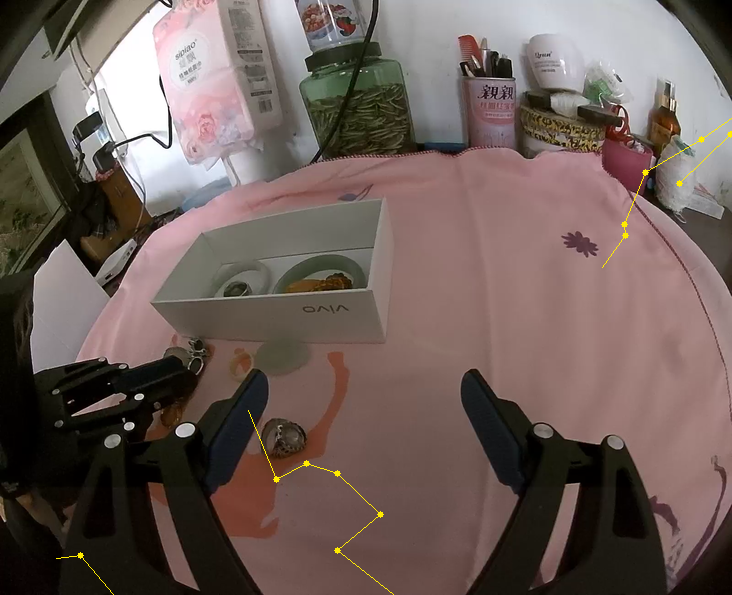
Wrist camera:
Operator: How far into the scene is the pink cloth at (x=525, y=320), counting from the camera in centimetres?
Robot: ~15.2cm.
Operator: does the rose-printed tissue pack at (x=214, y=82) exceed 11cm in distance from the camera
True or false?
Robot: True.
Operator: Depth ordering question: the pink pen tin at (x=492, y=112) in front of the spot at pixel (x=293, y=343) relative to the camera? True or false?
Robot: False.
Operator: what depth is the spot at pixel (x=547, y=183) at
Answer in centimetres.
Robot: ~22.6cm.
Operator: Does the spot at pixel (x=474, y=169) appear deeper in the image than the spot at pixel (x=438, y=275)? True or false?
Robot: True.
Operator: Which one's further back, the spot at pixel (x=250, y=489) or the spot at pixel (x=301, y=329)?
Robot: The spot at pixel (x=301, y=329).
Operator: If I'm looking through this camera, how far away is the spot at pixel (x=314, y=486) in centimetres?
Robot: ~11.8cm.
